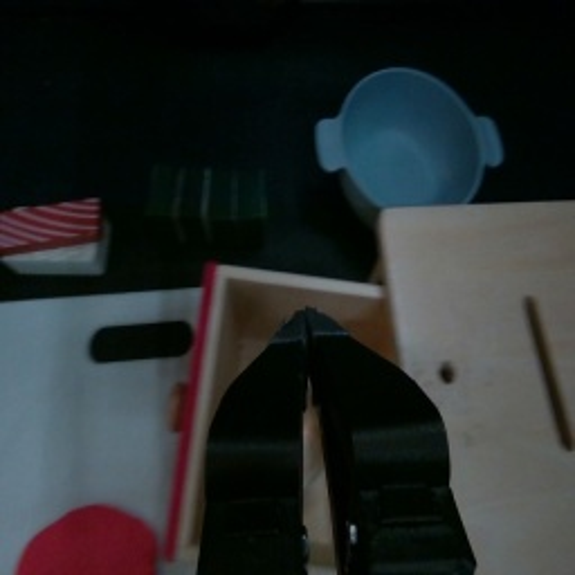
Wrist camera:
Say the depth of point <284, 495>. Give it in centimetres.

It's roughly 7.1 centimetres from the lens.

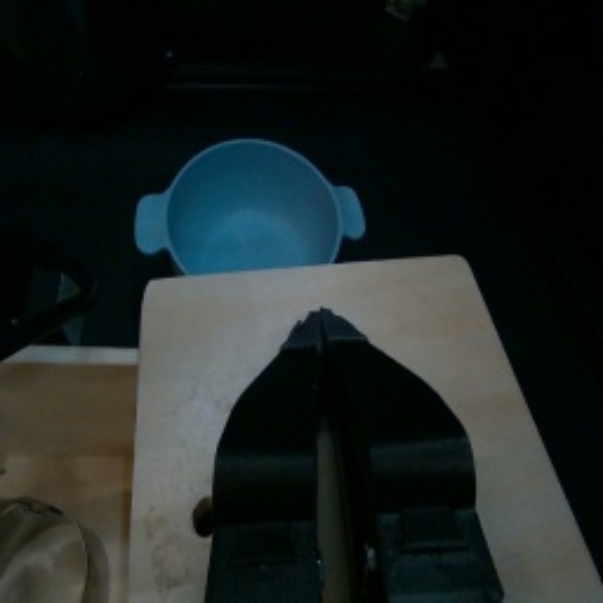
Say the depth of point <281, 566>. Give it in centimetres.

It's roughly 6.6 centimetres from the lens.

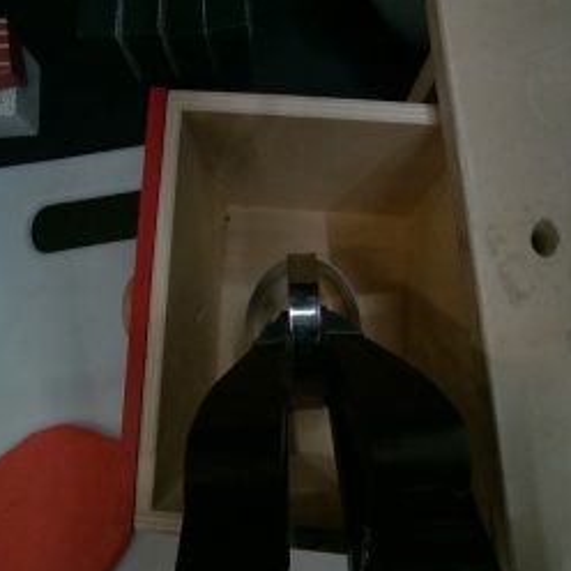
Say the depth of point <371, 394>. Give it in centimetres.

It's roughly 8.2 centimetres from the lens.

